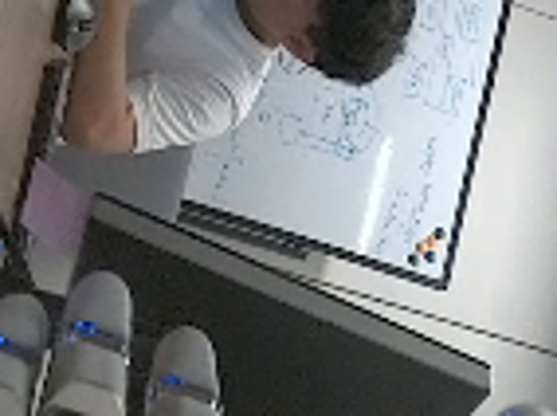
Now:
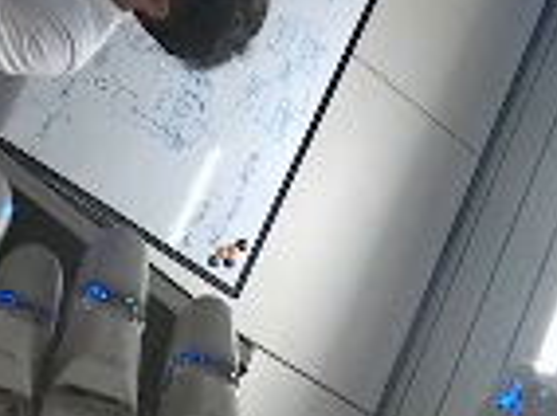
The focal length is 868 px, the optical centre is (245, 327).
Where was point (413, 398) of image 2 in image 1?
out of view
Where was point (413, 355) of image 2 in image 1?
out of view
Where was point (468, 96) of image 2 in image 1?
out of view
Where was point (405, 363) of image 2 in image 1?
out of view
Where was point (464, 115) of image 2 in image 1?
out of view
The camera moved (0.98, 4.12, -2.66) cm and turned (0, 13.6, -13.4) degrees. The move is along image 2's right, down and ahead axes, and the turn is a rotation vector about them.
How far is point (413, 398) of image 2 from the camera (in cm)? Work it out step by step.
In image 1: out of view, so can't triangulate
Estimated depth ≈ 256.4 cm
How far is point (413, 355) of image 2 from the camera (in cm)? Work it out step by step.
In image 1: out of view, so can't triangulate
Estimated depth ≈ 266.5 cm
